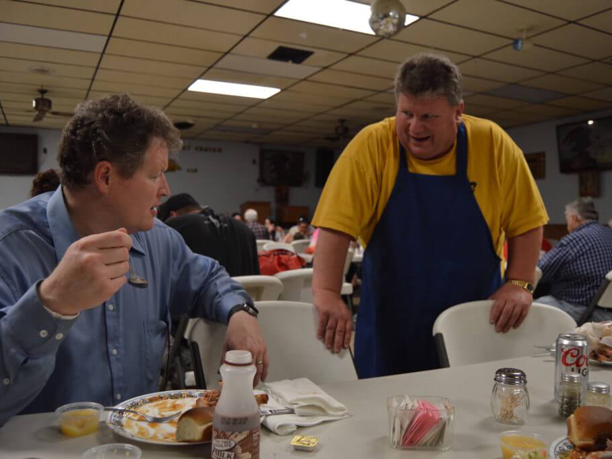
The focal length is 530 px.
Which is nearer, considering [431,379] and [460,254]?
[431,379]

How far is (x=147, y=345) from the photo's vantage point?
1453 millimetres

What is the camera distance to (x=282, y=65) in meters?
6.22

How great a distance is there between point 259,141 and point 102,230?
1110cm

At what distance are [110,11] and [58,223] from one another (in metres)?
3.96

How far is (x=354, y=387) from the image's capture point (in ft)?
4.35

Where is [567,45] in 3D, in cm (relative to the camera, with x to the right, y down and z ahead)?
(263, -185, 537)

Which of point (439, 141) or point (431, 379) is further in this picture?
point (439, 141)

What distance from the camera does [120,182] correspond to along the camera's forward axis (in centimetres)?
134

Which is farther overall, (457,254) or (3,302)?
(457,254)

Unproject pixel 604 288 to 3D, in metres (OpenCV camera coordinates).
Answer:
(1.96, 0.39, 3.51)

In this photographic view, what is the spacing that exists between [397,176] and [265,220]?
9.98 meters

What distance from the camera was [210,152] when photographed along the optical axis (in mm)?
12401

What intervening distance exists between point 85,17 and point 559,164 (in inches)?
303

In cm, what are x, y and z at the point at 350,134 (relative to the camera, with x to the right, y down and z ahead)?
(89, -191, 1076)

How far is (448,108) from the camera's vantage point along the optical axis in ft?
5.90

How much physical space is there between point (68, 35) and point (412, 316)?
4.77 m

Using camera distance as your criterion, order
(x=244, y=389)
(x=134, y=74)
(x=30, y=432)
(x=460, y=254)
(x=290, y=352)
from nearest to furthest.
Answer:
1. (x=244, y=389)
2. (x=30, y=432)
3. (x=290, y=352)
4. (x=460, y=254)
5. (x=134, y=74)

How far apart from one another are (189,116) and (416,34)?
534 cm

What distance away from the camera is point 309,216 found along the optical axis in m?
13.2

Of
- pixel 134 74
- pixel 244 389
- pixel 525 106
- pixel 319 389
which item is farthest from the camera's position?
pixel 525 106

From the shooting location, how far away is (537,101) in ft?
25.8

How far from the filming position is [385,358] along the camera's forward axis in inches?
78.3
